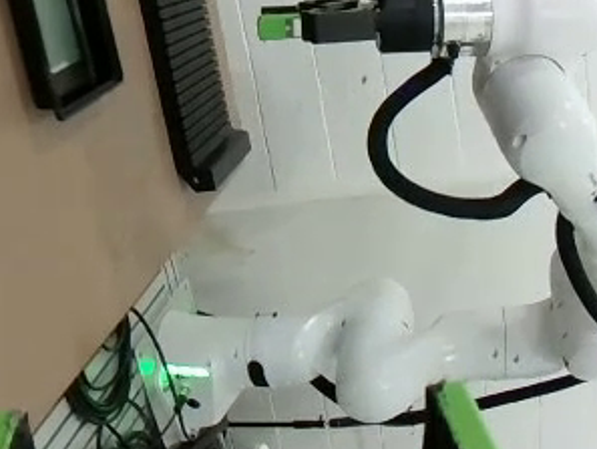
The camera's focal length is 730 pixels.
> Tell me which of the surface at (61, 117) and the surface at (338, 194) is more distant from the lens. Reply in plain English.
Checking the surface at (61, 117) against the surface at (338, 194), the farther from the camera turns out to be the surface at (338, 194).
> Need depth of the surface at (258, 145) from the camera. Reply in plain English.
The surface at (258, 145) sits 2.17 m from the camera.
> Looking at this photo, would you say the surface at (43, 69) is nearer to the camera than the surface at (155, 184)? Answer yes or no.
Yes
> I want to know how far the surface at (155, 184) is from the surface at (368, 47). Reply in plain English.
Measured point to point, the surface at (155, 184) and the surface at (368, 47) are 1.30 m apart.
> Depth of the surface at (284, 93) from the viewer? Reply in plain English.
The camera is separated from the surface at (284, 93) by 2.10 m.
